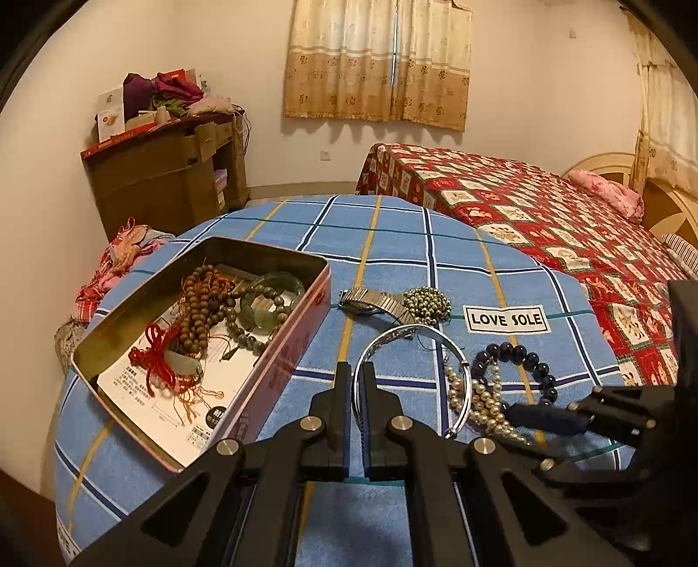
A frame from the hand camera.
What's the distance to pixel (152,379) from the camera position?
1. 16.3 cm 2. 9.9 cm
1
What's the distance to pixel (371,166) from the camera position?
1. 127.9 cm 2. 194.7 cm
1
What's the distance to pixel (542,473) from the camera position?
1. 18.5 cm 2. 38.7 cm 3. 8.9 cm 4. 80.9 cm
3
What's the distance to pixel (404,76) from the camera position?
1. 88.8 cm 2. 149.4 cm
2
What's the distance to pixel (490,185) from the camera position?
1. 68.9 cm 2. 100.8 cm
1
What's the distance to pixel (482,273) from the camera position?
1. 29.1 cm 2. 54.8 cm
1
